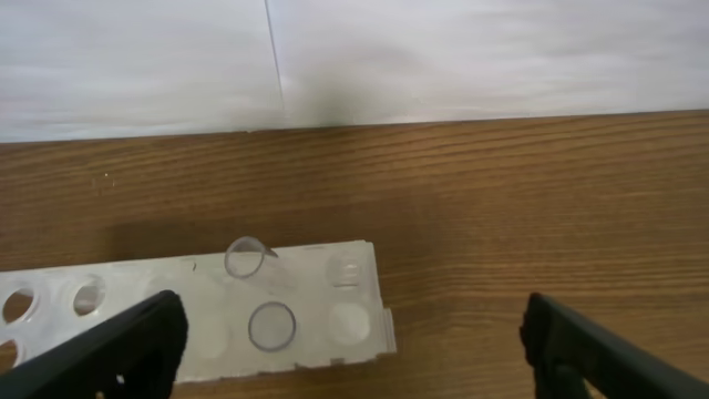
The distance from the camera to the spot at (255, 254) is 18.1cm.
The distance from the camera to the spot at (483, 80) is 30.1cm.
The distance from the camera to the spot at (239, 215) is 28.5cm.
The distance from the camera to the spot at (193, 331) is 16.6cm.
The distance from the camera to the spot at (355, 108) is 31.6cm.
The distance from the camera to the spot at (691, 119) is 35.9cm.
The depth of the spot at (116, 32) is 23.2cm.
